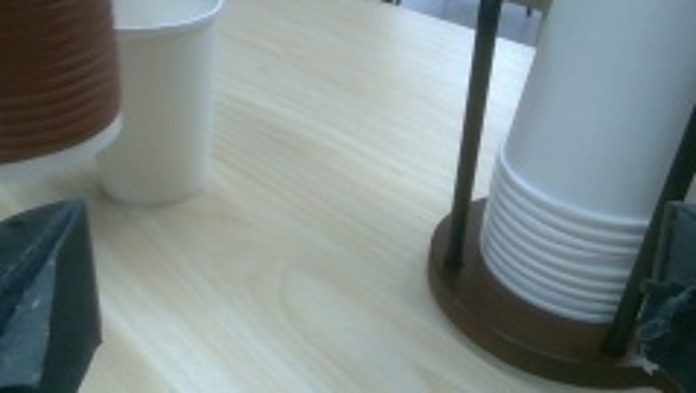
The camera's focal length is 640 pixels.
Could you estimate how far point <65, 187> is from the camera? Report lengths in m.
0.309 metres.
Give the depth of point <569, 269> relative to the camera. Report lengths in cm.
22.3 centimetres.
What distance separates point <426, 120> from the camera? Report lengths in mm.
393 millimetres.
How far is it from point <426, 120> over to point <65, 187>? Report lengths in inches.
8.3 inches.
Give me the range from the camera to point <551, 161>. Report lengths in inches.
8.5 inches.
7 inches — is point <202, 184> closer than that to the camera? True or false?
False.
